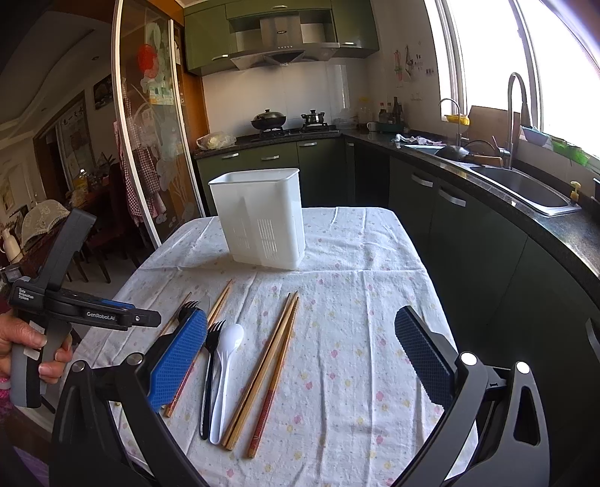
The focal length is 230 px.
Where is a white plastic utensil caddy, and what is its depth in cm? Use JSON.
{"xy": [259, 206], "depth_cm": 33.3}
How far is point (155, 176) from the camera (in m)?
1.197
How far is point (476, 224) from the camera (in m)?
0.482
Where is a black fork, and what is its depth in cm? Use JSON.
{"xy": [211, 344], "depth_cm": 25.5}
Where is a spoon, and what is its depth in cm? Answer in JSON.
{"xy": [232, 335], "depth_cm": 26.8}
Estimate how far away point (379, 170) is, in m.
1.151
